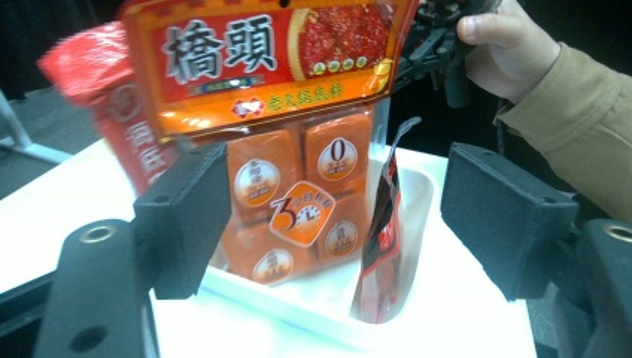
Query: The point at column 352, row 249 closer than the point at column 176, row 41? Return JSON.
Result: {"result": false}
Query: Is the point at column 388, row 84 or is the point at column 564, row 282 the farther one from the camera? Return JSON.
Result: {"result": "point at column 388, row 84"}
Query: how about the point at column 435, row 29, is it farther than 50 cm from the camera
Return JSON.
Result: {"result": false}
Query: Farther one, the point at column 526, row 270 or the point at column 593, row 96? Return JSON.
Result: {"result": "point at column 593, row 96"}
